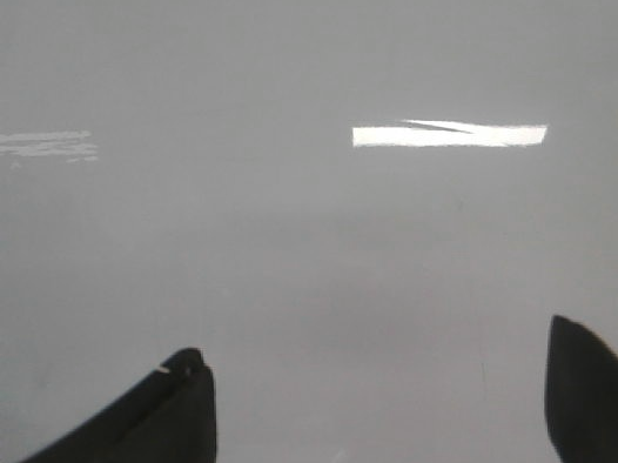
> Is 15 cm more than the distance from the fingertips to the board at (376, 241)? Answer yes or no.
no
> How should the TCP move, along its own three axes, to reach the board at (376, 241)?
left by 0.2 cm, then down by 7.8 cm, then forward by 27.2 cm
